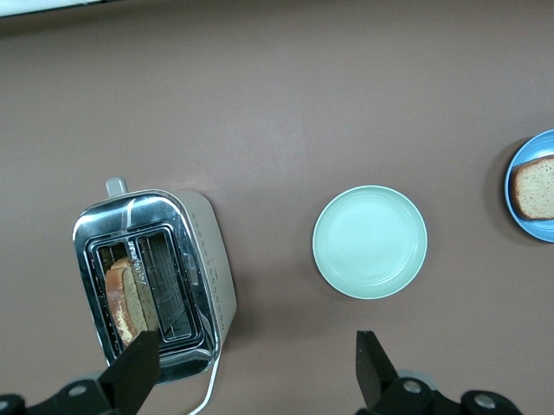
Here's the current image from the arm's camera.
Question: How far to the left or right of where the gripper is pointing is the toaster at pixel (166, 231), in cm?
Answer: My estimate is 13.1 centimetres left.

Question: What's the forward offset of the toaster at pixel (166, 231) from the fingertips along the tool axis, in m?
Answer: 0.254 metres more.

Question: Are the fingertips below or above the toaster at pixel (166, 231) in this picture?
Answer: The fingertips appear below the toaster at pixel (166, 231) in the picture.

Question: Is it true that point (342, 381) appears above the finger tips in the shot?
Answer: No.

